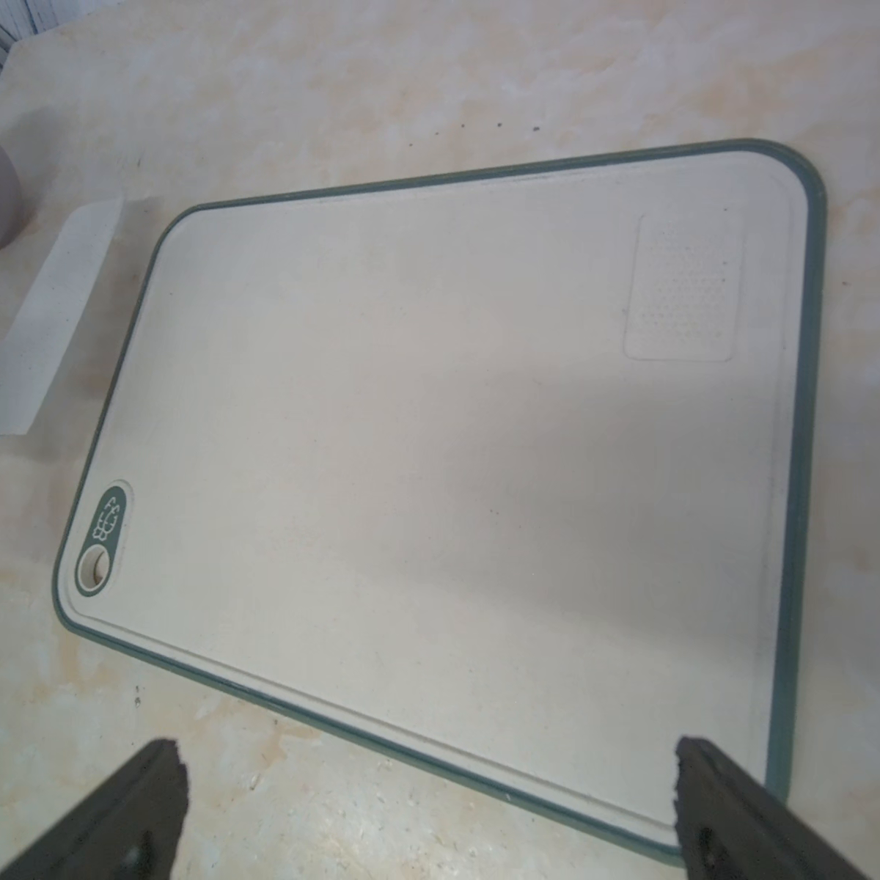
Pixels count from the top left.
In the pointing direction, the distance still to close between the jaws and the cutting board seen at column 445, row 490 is 5.7 inches.
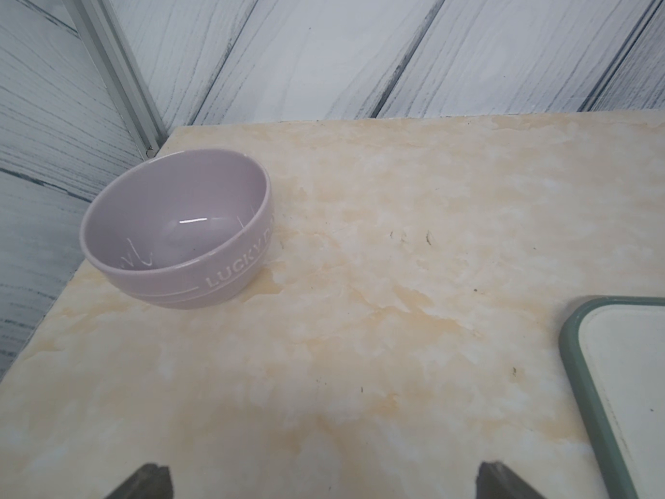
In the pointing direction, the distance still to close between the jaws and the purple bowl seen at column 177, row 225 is 6.8 inches.
